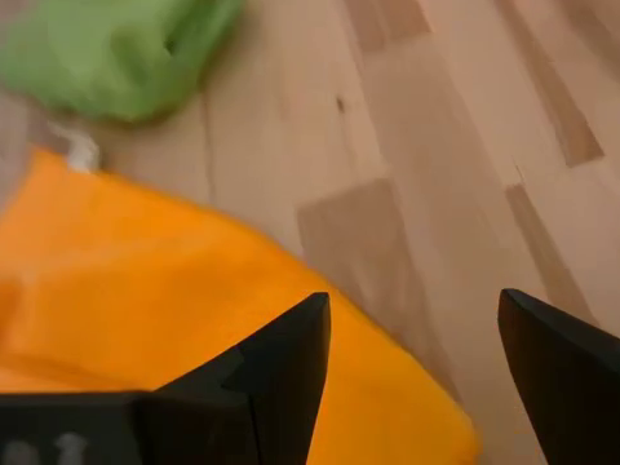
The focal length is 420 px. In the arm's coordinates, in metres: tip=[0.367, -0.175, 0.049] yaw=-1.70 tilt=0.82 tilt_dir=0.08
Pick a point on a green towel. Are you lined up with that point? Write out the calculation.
Green towel: pixel (106, 57)
Where the gripper would land if lowered straight down: (432, 350)
Error right in the picture ≈ -0.171 m
Error up in the picture ≈ 0.163 m
Picture right, in the arm's axes = (cos(yaw), sin(yaw)) = (cos(-1.70), sin(-1.70)) = (-0.129, -0.992)
Picture up, in the arm's axes = (-sin(yaw), cos(yaw)) = (0.992, -0.129)
Move = error right · picture right + error up · picture up = -0.171 · (-0.129, -0.992) + 0.163 · (0.992, -0.129) = (0.184, 0.149) m
Goal = tip + move = (0.367, -0.175) + (0.184, 0.149) = (0.551, -0.026) m
Distance to move = √(0.184² + 0.149²) = 0.237 m
Lined up (within 0.02 m)? 0.237 ≥ 0.02, so no
